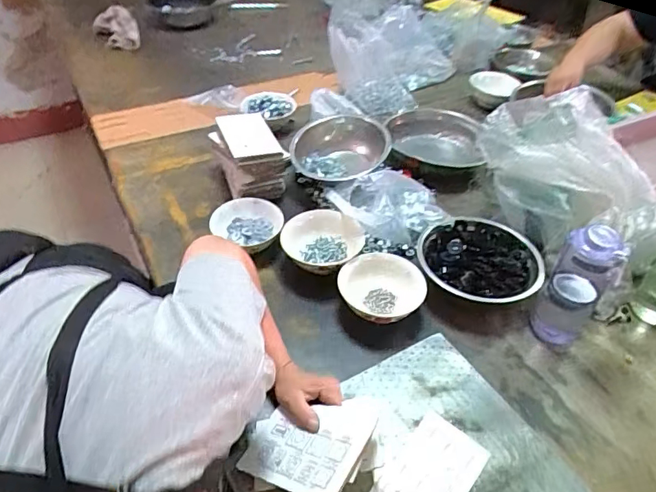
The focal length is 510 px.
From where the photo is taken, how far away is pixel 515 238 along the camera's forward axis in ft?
3.083

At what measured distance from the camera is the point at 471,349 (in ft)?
2.686

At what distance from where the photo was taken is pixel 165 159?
1.122 meters

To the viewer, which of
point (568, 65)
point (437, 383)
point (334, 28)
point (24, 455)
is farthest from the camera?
point (568, 65)

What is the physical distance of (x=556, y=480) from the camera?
26.21 inches

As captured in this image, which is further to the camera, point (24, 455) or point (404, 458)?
point (404, 458)

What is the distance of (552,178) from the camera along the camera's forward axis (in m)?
0.915

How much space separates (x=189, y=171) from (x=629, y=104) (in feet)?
4.125

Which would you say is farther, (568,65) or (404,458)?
(568,65)

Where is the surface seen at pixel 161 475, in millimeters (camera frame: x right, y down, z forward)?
(-148, 203, 446)

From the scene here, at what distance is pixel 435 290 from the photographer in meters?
0.833

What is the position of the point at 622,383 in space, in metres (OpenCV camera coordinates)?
(0.454, 0.213, 0.791)

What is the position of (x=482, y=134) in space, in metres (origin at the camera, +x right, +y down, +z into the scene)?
(0.297, -0.213, 0.974)

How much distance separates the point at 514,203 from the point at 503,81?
2.217 ft

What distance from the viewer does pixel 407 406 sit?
2.411 ft

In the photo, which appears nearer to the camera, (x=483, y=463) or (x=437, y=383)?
(x=483, y=463)

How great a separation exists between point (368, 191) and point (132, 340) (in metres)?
0.556

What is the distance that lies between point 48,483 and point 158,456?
0.108 m

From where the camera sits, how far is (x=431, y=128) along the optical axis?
4.215 ft

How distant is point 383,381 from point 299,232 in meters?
0.329

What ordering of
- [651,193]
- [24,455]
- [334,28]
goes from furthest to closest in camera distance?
[334,28] > [651,193] > [24,455]

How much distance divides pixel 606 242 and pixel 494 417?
0.290m

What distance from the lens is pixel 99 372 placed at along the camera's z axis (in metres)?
0.500
